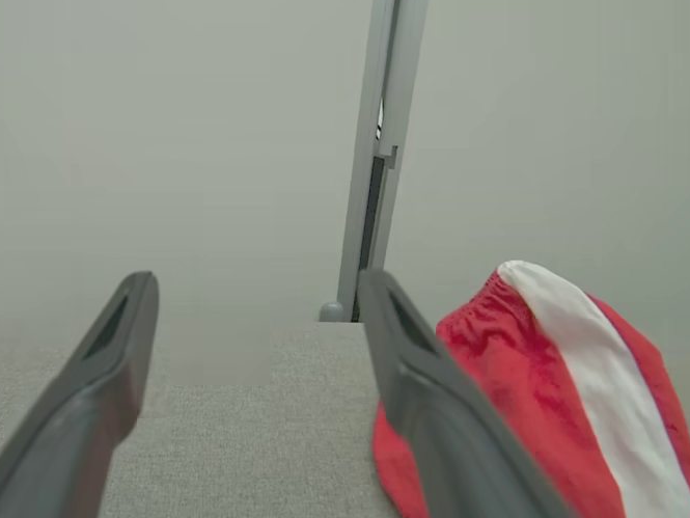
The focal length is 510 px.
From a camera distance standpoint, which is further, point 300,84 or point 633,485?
point 300,84

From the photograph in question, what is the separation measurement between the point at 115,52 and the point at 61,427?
2.366ft

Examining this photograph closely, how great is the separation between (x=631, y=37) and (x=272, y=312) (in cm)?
68.3

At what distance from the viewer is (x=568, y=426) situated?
0.887 feet

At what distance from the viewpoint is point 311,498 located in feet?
0.949

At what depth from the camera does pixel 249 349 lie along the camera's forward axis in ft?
1.446

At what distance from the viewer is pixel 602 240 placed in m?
0.907

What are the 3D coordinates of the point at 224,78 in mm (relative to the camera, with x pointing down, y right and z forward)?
(-258, -170, 703)

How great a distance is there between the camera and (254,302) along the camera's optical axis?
0.840 meters

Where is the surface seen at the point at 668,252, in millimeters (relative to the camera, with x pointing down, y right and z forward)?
(-11, 548, 939)

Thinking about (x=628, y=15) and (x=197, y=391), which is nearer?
(x=197, y=391)

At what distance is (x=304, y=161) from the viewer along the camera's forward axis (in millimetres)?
772

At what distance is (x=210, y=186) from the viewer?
0.752 m

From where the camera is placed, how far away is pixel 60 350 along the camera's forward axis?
0.407 m

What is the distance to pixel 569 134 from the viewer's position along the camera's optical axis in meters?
0.828

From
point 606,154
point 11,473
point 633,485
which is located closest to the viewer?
point 11,473

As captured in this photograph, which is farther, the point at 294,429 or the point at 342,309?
the point at 342,309

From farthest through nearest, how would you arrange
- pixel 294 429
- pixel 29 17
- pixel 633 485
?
1. pixel 29 17
2. pixel 294 429
3. pixel 633 485

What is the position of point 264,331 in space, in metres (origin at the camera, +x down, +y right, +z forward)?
(0.069, -0.076, 0.478)

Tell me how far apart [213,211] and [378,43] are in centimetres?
34.4

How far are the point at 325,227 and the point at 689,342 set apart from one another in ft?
1.569

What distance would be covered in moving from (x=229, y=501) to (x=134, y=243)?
1.872 ft

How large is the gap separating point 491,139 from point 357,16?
0.901ft
